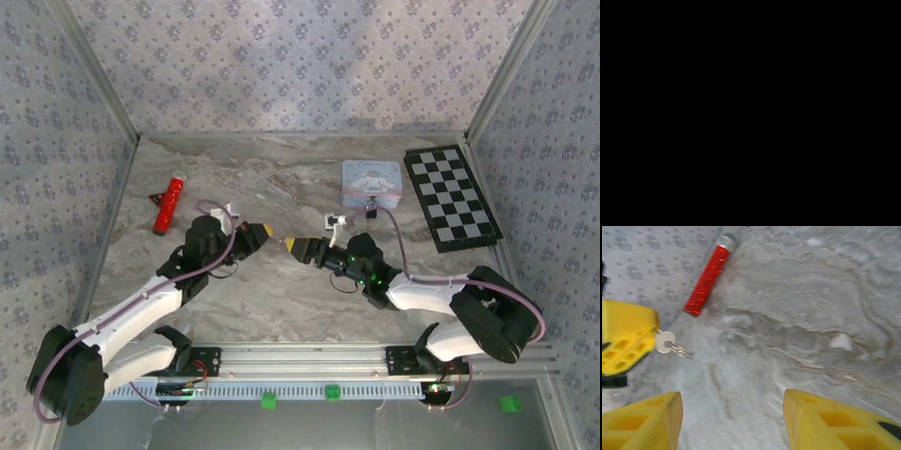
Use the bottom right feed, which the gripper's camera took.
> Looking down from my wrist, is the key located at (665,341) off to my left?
Yes.
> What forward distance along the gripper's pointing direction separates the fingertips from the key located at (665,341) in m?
~0.062m.
